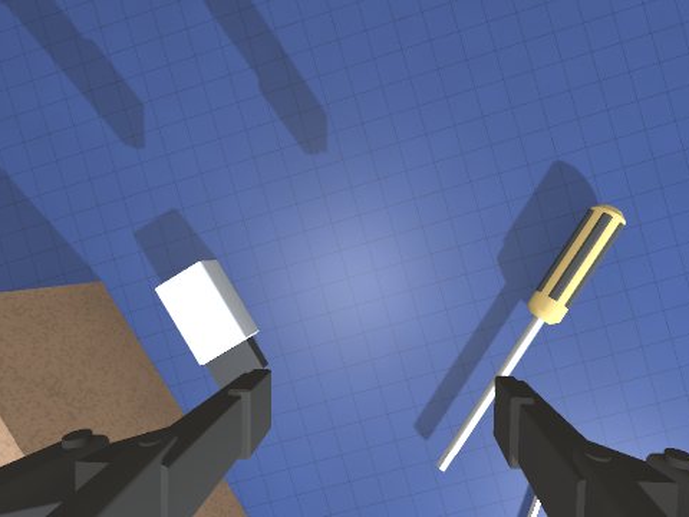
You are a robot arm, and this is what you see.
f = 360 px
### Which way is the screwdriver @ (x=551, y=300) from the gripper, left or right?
right

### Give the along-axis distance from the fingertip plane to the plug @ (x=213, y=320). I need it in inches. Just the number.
1.9

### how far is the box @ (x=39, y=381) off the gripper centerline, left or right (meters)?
0.128 to the left

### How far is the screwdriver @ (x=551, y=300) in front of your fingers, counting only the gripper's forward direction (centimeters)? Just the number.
4.8

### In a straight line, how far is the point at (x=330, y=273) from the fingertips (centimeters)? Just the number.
8.0

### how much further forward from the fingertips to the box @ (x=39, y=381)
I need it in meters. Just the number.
0.015

